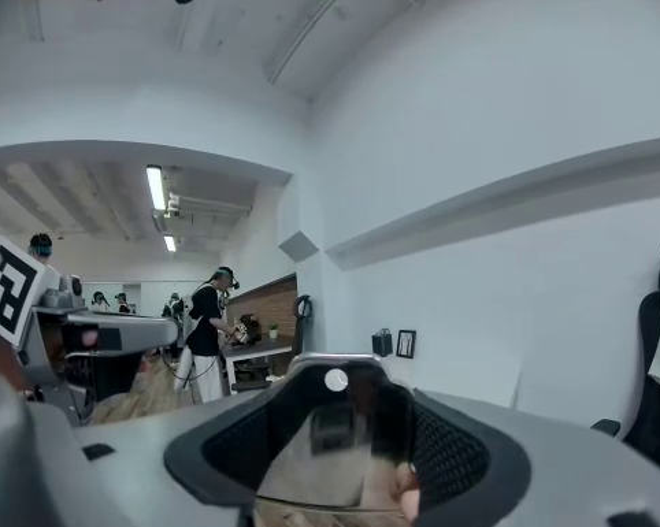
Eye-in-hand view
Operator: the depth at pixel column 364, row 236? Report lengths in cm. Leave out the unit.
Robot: 123.6
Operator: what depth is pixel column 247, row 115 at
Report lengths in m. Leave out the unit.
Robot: 1.470
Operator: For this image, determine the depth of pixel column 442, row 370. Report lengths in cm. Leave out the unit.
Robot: 86.8
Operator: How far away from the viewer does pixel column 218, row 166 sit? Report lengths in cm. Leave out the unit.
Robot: 142.4
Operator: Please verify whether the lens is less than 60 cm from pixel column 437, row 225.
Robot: no
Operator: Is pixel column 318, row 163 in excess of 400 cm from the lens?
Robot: no
